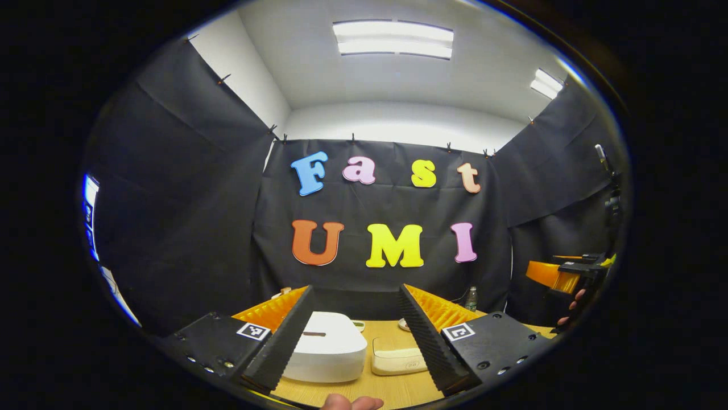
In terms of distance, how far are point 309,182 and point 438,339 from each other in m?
1.144

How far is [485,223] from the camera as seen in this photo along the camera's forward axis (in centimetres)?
92.7

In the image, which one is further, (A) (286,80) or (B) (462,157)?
(A) (286,80)

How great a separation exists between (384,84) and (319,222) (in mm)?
2112

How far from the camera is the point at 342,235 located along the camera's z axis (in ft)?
3.311

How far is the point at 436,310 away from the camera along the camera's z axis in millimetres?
94

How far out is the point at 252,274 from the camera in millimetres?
848

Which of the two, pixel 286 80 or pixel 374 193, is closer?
pixel 374 193

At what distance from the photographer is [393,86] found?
5.944 ft

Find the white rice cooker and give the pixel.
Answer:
[326,348]

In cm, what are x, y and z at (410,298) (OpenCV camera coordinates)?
(3.5, 7.4, 11.5)

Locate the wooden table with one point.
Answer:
[364, 386]

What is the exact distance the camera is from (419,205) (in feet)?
3.508

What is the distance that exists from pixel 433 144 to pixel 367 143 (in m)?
0.514

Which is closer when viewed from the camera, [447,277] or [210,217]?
[210,217]

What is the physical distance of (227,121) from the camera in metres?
0.683

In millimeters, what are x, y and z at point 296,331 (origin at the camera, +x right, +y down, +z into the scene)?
(-42, 87, 84)

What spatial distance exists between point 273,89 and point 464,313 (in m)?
2.724

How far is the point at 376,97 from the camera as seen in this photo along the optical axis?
203.1cm

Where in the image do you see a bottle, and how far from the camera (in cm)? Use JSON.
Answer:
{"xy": [471, 297], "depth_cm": 61.3}
